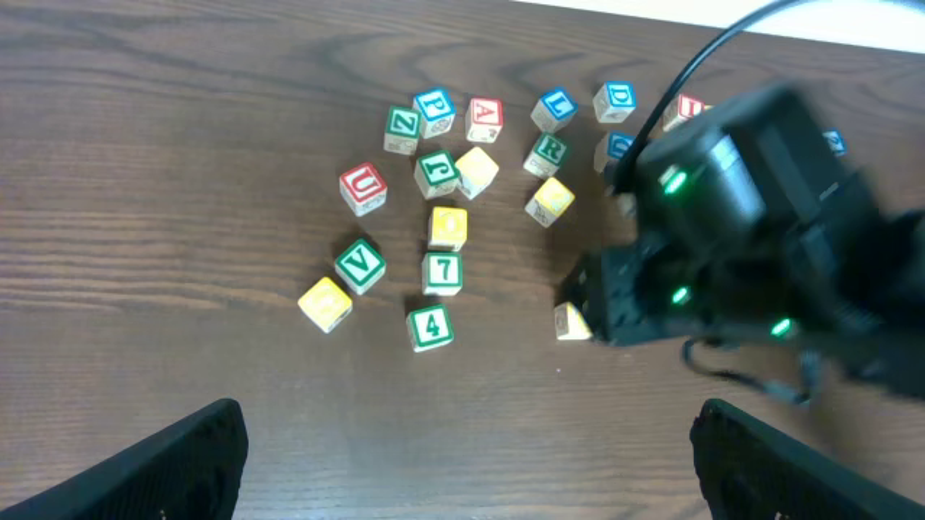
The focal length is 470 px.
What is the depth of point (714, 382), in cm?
45.0
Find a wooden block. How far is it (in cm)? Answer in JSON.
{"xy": [325, 304], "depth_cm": 36.3}
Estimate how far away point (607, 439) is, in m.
0.411
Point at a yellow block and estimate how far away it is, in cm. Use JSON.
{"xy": [448, 218], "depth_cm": 40.5}
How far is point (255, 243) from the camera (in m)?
0.395
